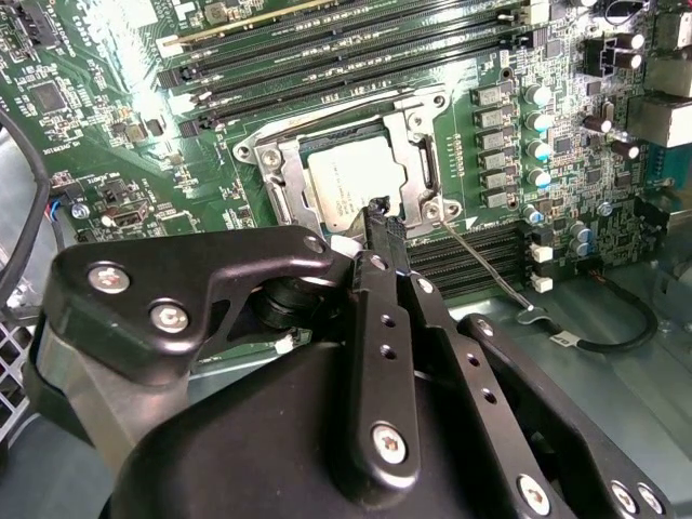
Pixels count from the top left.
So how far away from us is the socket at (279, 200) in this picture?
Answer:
Roughly 0.209 m.
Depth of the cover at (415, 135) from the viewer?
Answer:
Roughly 0.201 m.
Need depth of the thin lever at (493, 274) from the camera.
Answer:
Roughly 0.236 m.
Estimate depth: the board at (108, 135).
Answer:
Roughly 0.194 m.
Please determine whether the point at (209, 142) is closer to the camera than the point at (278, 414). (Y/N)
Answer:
N.
